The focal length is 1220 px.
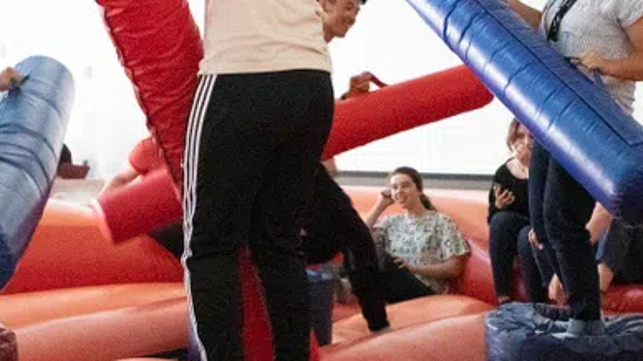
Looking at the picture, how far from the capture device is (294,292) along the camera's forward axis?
2.47 metres

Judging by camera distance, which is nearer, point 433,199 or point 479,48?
point 479,48

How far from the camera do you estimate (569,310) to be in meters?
3.28

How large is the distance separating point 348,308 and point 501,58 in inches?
80.9

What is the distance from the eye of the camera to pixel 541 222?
321cm

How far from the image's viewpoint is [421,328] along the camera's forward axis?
3785mm

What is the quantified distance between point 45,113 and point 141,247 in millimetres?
2101

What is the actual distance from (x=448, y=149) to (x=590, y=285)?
3.14m

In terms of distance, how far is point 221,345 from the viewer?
236 cm

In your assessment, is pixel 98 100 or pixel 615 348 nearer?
pixel 615 348

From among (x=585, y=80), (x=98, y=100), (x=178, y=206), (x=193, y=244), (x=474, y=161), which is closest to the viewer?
(x=193, y=244)

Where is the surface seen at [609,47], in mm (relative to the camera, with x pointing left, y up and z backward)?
(-740, 344, -3133)

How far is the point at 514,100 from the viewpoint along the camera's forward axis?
297cm

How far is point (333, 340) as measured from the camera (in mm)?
4207

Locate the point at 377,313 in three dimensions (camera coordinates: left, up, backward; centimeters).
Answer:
(-18, -44, -406)

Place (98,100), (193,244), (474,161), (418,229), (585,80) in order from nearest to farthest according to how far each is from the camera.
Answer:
(193,244) → (585,80) → (418,229) → (474,161) → (98,100)

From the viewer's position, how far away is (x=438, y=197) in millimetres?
5460

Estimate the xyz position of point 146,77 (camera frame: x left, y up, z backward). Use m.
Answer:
(0.37, 0.22, -2.58)

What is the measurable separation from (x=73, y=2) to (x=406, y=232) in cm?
404

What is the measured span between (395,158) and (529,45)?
356cm

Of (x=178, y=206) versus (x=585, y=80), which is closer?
(x=585, y=80)

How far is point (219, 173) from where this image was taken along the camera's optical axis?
7.65 ft

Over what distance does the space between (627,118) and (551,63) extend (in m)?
0.26
